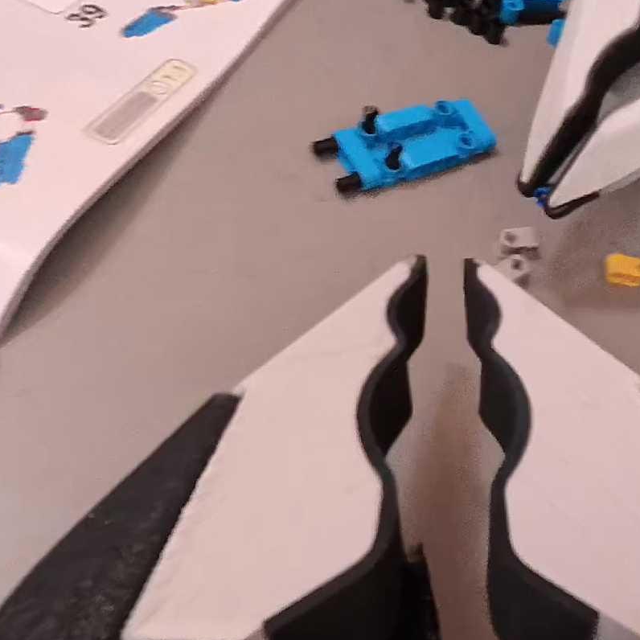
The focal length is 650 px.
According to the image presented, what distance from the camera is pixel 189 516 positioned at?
0.263 ft

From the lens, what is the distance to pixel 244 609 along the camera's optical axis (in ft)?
0.23

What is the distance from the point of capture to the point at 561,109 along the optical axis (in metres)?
0.16

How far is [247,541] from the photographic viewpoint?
0.08m

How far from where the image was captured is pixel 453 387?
19.0 centimetres

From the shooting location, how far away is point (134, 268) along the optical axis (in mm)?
197

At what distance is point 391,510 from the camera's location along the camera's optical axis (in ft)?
0.25

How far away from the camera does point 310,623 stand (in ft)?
0.22

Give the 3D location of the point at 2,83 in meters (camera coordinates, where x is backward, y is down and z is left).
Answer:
(-0.208, -0.067, 0.084)

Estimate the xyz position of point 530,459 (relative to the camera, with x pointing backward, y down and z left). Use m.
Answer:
(-0.079, 0.018, -0.028)

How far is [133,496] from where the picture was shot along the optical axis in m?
0.08
